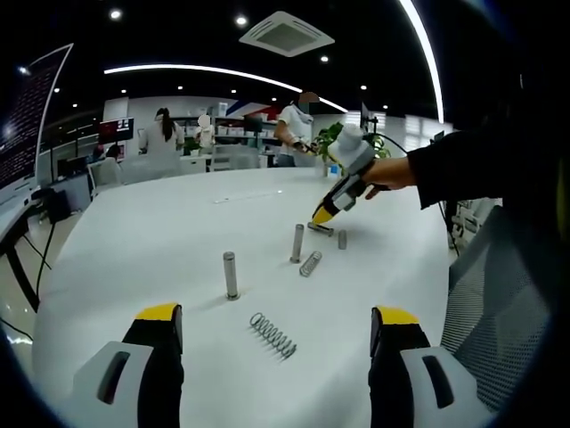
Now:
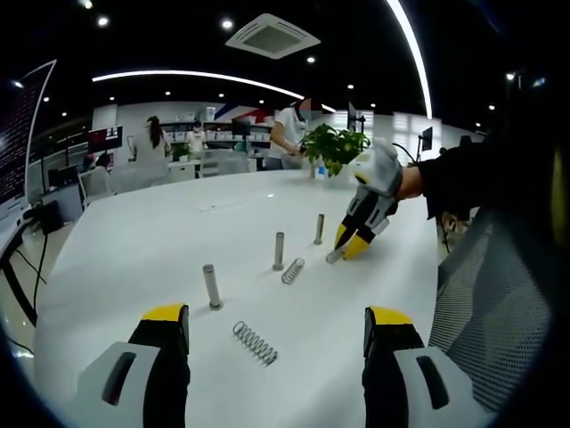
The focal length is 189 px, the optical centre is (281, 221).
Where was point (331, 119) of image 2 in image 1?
[344, 119]
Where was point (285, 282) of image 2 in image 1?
[303, 274]
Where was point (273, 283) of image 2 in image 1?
[291, 275]
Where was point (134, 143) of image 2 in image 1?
[145, 135]
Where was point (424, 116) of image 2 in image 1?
[436, 120]
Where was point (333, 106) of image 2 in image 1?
[345, 106]
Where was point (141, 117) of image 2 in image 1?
[152, 110]
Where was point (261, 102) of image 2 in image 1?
[273, 99]
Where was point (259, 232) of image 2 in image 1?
[274, 225]
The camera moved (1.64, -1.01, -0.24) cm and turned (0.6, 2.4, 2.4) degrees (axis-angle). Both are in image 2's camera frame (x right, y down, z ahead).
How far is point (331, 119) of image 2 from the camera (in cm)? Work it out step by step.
Same point in image 1: (344, 119)
Lens distortion: too large to triangulate
Estimated depth ≈ 527.9 cm
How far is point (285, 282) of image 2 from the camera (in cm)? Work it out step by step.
Same point in image 1: (303, 274)
Lens distortion: small
With the camera's turn undone = (303, 274) rotated by (-0.6, -2.4, -2.4) degrees = (297, 275)
Shift in x = 297 − 285 = 12 px
Pixels from centre = 297 − 281 = 16 px
Depth = (focal length × move right − pixels from centre × move ahead) ÷ shift = (189 × 1.64 − 16 × (-0.24)) ÷ 12 = (309.96 − (-3.84)) ÷ 12 = 313.8 ÷ 12 = 26.2 cm
